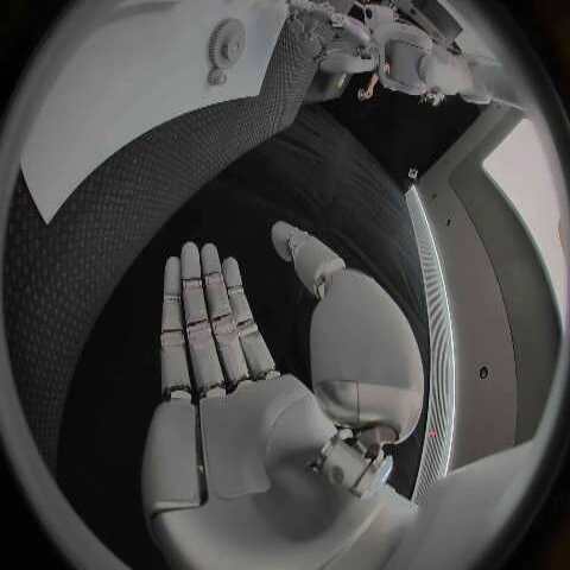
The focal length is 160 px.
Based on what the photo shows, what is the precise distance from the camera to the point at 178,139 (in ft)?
0.540

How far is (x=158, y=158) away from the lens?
151 millimetres

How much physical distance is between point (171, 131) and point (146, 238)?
143 mm

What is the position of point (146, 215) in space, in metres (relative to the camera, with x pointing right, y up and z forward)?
(-0.203, 0.084, 0.184)

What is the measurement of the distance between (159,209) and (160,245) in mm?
52

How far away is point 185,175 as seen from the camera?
0.748 feet

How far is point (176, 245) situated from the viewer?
0.252 meters

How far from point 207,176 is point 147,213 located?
157mm

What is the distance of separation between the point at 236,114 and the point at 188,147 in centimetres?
13.3

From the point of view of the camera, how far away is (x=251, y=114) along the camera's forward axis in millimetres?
295

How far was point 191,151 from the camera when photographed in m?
0.206

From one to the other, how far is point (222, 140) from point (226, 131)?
0.71 inches

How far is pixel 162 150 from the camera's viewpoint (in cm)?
14.9

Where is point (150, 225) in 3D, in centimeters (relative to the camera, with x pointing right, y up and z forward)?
(-21.2, 7.7, 20.3)

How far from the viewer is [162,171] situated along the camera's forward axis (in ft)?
0.558

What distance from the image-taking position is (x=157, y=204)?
0.647 ft

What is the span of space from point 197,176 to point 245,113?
0.156 m

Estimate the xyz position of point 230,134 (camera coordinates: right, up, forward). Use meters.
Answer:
(-0.108, 0.259, 0.280)
